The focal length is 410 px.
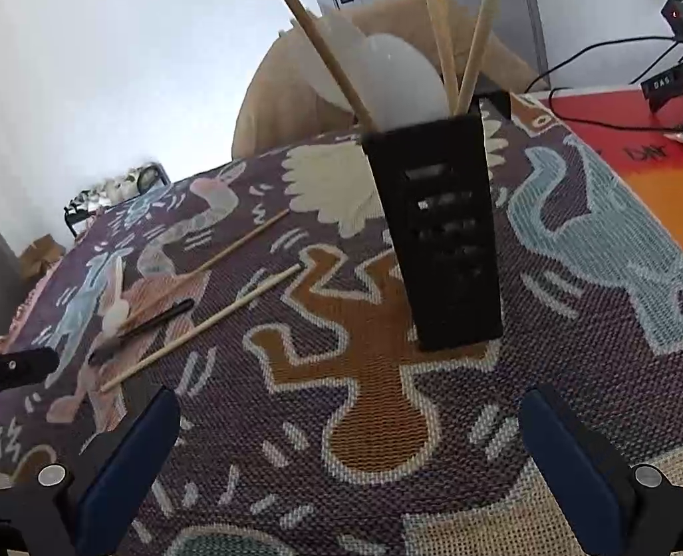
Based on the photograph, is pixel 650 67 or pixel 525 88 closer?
pixel 525 88

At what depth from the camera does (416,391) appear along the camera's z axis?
0.198m

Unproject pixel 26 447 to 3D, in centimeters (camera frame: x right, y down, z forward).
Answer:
(-26.3, 14.2, 24.4)

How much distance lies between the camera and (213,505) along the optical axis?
0.177 meters

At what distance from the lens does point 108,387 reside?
27.3cm

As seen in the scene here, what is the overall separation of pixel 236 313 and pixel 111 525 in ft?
0.763

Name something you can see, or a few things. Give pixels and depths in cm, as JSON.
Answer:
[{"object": "white spoon", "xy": [388, 72], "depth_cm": 13.3}, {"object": "black slotted utensil holder", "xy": [441, 239], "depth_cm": 17.1}]

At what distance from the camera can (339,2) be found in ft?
4.524

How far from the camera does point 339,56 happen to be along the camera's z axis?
0.121 m

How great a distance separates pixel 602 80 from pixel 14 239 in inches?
131.23

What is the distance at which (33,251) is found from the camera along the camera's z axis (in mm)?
2228

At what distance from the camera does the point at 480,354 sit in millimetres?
203

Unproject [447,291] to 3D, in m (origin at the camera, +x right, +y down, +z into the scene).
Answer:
(0.050, 0.007, 0.189)

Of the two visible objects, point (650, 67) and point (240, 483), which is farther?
point (650, 67)

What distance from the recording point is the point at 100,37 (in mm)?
1450

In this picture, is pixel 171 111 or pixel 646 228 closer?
pixel 646 228

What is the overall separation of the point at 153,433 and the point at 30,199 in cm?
282.1

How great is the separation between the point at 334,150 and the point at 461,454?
1.307 ft
